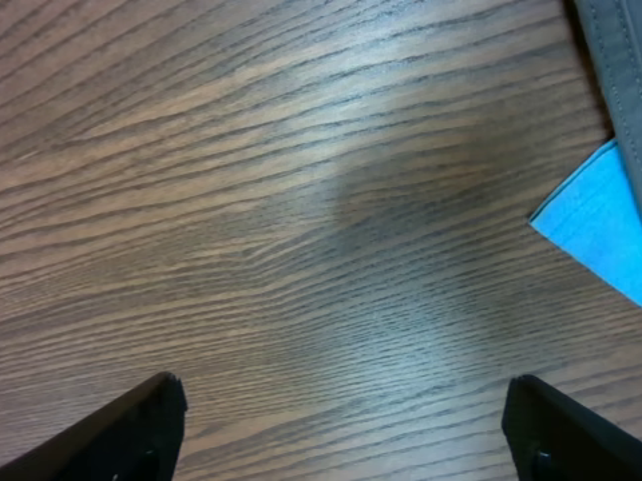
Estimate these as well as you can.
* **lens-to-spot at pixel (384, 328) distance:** 20.2 cm
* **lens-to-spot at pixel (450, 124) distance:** 16.7 cm
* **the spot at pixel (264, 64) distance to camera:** 17.4 cm
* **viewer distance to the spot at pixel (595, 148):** 15.9 cm
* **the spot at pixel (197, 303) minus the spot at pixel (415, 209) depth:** 3.8 cm
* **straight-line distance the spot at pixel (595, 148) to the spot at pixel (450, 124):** 5.6 cm
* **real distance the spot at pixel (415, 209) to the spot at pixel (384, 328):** 5.9 cm
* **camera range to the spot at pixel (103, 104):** 19.4 cm
